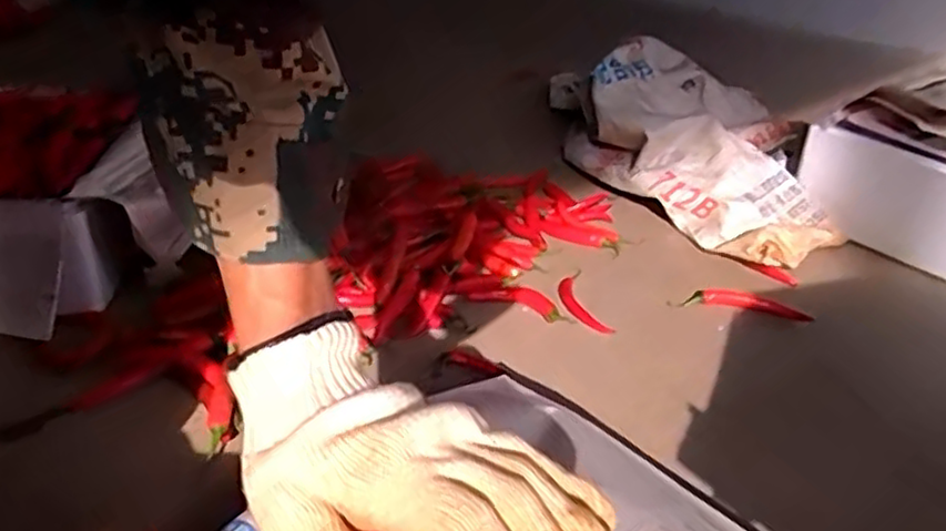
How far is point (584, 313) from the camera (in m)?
0.886
